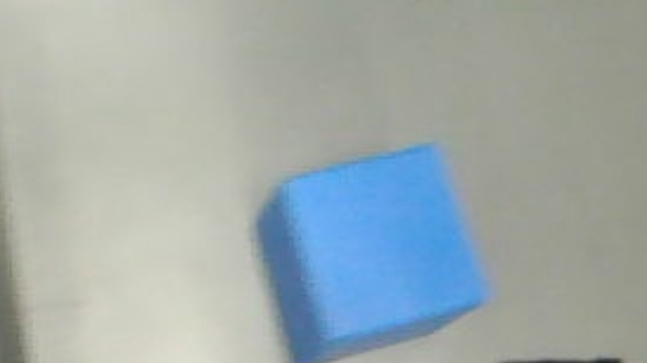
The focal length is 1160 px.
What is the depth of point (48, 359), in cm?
25.1
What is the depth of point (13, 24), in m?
0.275
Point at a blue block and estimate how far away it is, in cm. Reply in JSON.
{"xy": [373, 262], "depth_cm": 23.0}
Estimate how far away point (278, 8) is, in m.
0.286
